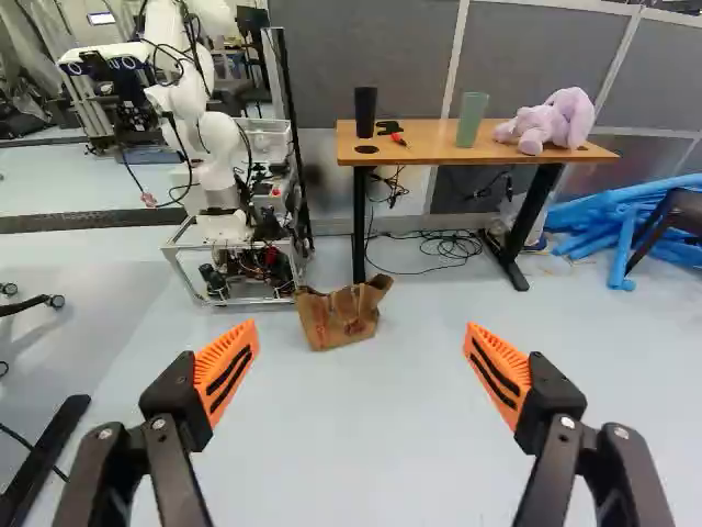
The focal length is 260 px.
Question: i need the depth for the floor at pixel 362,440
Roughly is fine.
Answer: 88 cm

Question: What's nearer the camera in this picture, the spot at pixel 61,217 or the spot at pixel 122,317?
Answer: The spot at pixel 122,317

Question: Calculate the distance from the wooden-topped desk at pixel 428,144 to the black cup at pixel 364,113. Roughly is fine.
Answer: 27 cm

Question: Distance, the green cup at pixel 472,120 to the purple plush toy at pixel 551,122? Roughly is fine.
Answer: 28 cm

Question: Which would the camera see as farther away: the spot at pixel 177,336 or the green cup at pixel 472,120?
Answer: The spot at pixel 177,336

